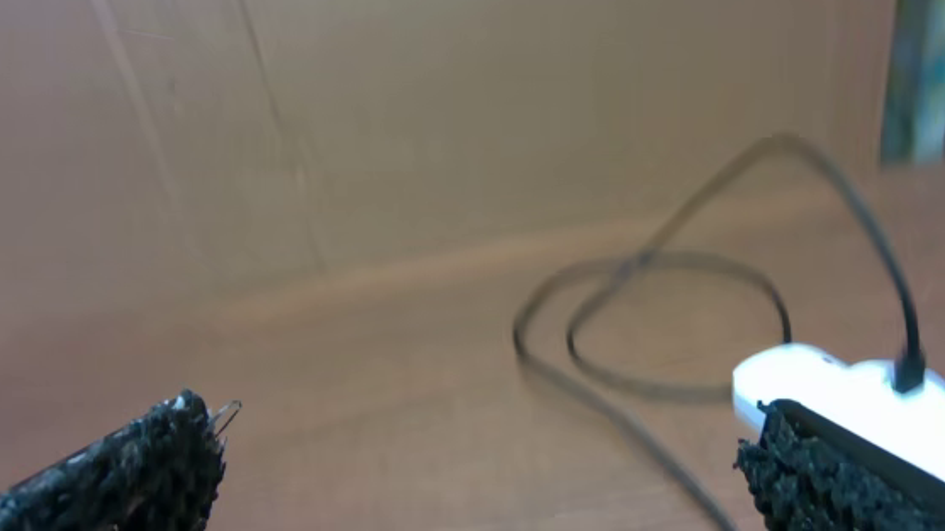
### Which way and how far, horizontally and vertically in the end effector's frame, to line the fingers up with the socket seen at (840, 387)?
To center the socket seen at (840, 387) on the tool axis, the gripper moves 0.178 m to the right and 0.124 m down.

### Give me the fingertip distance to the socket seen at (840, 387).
Measured at the fingertips, my distance to the socket seen at (840, 387) is 0.265 m.

